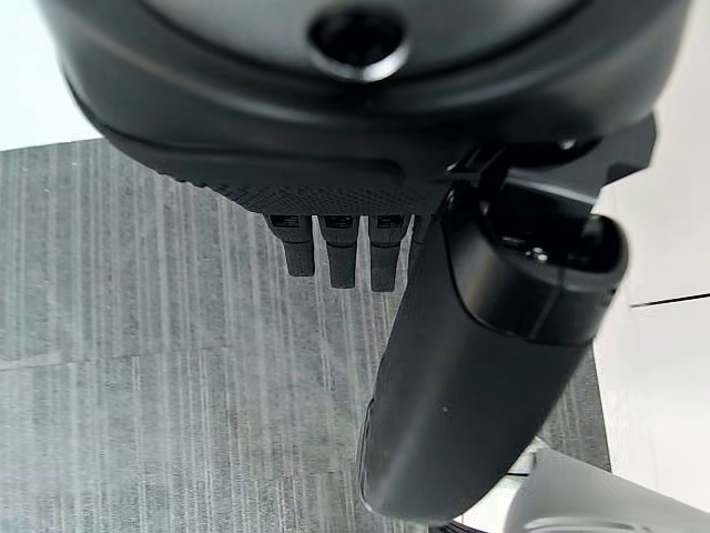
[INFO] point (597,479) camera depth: 135 mm
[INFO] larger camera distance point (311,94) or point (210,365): point (210,365)
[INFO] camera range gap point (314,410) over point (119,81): 508 mm
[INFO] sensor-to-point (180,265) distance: 576 mm
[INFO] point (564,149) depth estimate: 56 mm
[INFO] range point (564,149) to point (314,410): 569 mm
